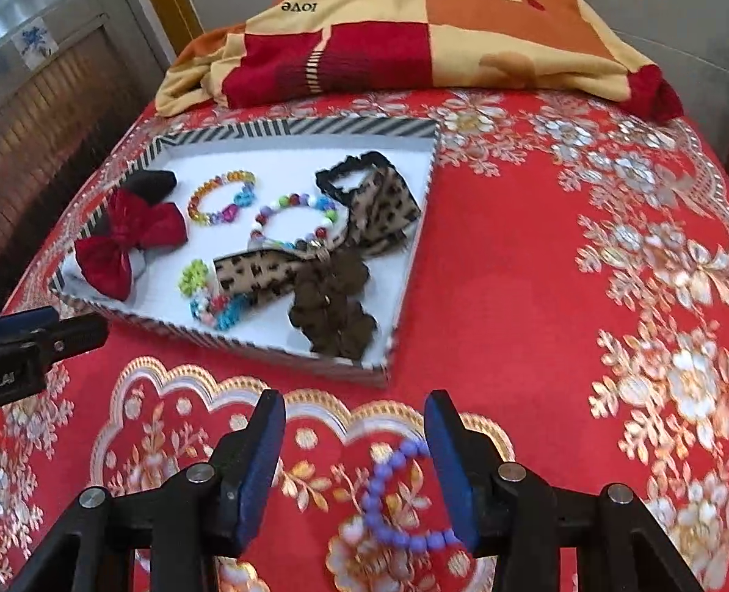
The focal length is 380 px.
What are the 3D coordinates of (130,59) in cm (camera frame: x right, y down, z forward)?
(-48.5, -50.6, 56.3)

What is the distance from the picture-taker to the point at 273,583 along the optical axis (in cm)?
15.7

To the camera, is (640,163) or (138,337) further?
(640,163)

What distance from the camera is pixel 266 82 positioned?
40.6cm

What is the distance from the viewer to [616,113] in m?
0.335

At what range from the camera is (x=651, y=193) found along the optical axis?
0.264m

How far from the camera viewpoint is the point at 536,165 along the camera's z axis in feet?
0.978

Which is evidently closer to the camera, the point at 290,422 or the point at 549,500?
the point at 549,500

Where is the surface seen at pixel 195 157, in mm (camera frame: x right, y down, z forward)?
(-197, -164, 389)

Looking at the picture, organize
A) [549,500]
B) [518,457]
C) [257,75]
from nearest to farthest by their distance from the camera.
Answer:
1. [549,500]
2. [518,457]
3. [257,75]

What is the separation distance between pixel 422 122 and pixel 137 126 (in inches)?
19.81

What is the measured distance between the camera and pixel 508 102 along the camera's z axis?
0.362 meters

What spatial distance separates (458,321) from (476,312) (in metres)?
0.014

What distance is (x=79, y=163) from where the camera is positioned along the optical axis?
517mm

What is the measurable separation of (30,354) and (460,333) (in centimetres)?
22.2

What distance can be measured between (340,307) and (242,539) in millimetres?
164

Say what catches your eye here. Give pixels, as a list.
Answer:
- purple bead bracelet (397, 500)

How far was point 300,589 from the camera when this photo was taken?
154mm
